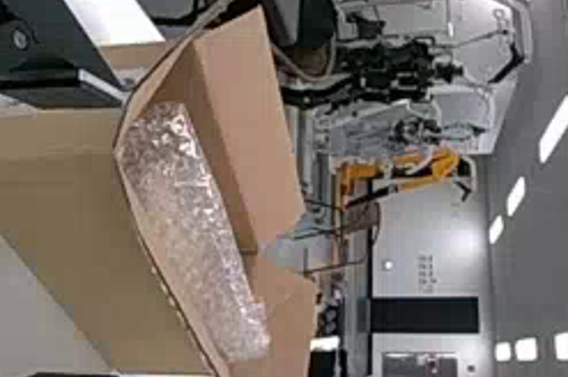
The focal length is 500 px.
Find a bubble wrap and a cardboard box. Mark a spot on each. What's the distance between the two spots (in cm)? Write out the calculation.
Bubble wrap: pixel (162, 159), depth ≈ 29.1 cm
Cardboard box: pixel (37, 173), depth ≈ 29.3 cm
Gap in the image plane ≈ 7.5 cm
Depth gap = 29.3 - 29.1 = 0.2 cm
Straight-line distance = sqrt(gap in the image plane^2 + depth gap^2) = sqrt(7.5^2 + 0.2^2) = 7.5 cm
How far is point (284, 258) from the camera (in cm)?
419.9
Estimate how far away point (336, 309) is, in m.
5.828
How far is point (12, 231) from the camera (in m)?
0.340
